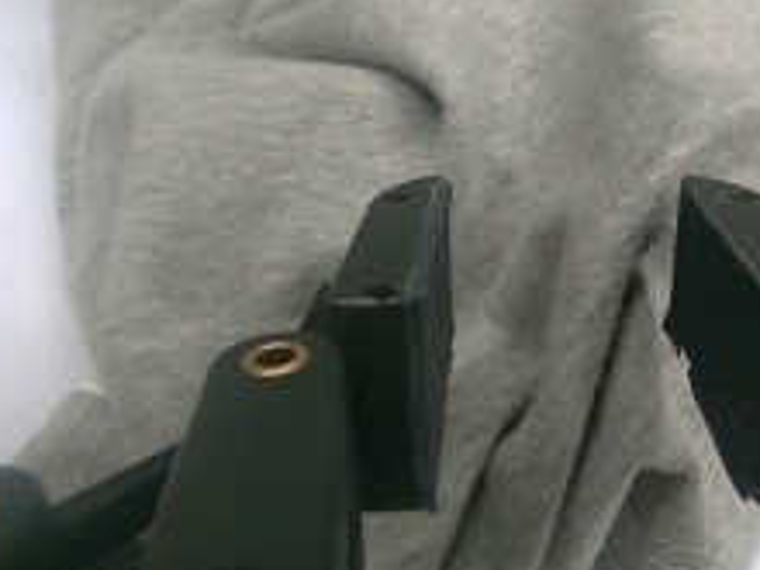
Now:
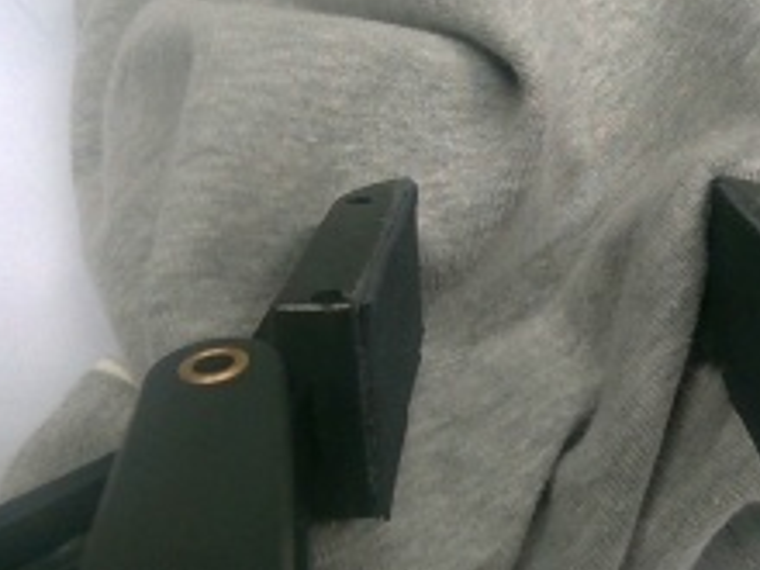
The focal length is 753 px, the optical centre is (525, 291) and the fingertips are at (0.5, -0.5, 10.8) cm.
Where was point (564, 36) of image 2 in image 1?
[486, 58]
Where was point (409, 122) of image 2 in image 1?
[342, 150]
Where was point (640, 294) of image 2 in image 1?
[565, 293]
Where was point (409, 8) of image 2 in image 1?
[339, 46]
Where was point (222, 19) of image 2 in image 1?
[163, 72]
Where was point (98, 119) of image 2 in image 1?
[74, 165]
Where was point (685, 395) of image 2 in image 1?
[605, 391]
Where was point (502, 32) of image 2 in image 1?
[418, 60]
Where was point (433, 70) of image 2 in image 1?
[360, 101]
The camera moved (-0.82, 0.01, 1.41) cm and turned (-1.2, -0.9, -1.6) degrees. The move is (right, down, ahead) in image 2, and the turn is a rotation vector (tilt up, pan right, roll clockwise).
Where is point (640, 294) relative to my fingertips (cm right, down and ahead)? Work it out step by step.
Same point in image 1: (565, 293)
Lens distortion: small
Corrected for the turn = (565, 293) rotated by (1.2, 0.9, 1.6) degrees = (577, 279)
Shift in x = 577 - 640 = -63 px
Pixels from centre = 577 - 525 = 52 px
Depth = (focal length * move right - pixels from centre * move ahead) / shift = (753 * (-0.82) - 52 * 1.41) / (-63) = (-617.46 - 73.32) / (-63) = -690.78 / (-63) = 11.0 cm
Right of the camera = (x - centre x) * depth / focal length = (640 - 525) * 11.0 / 753 = 1.7 cm
Down from the camera = (y - centre y) * depth / focal length = (294 - 291) * 11.0 / 753 = 0.0 cm
From the fingertips = (right, down, depth) - fingertips = (1.7, 0.0, 11.0) - (0.5, -0.5, 10.8) = (1.2, 0.5, 0.2) cm
Would the fingertips close on that exact spot? yes
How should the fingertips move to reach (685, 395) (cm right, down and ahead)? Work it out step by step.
Same point in image 1: (605, 391)
Lens distortion: small
Corrected for the turn = (605, 391) rotated by (1.2, 0.9, 1.6) degrees = (614, 378)
Shift in x = 614 - 685 = -71 px
Pixels from centre = 614 - 525 = 89 px
Depth = (focal length * move right - pixels from centre * move ahead) / shift = (753 * (-0.82) - 89 * 1.41) / (-71) = (-617.46 - 125.49) / (-71) = -742.95 / (-71) = 10.5 cm
Right of the camera = (x - centre x) * depth / focal length = (685 - 525) * 10.5 / 753 = 2.2 cm
Down from the camera = (y - centre y) * depth / focal length = (395 - 291) * 10.5 / 753 = 1.5 cm
From the fingertips = (right, down, depth) - fingertips = (2.2, 1.5, 10.5) - (0.5, -0.5, 10.8) = (1.7, 2.0, -0.3) cm
Would the fingertips close on that exact spot? maybe
